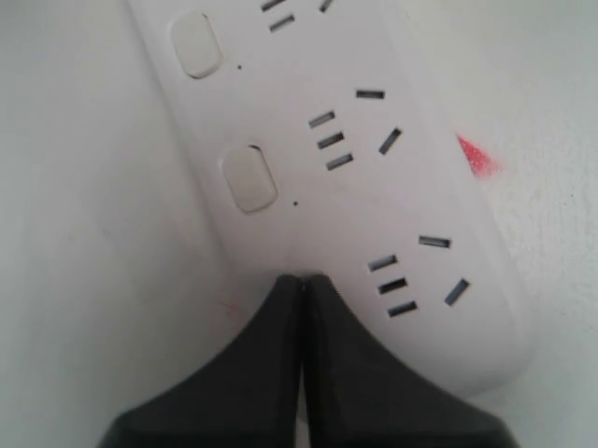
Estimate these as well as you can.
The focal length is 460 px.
the switches offset from gripper (L/R) (centimetres) ... left by 1.6
lateral correction for the power strip ... right
gripper advance to level with the power strip (centimetres) ... 2.2
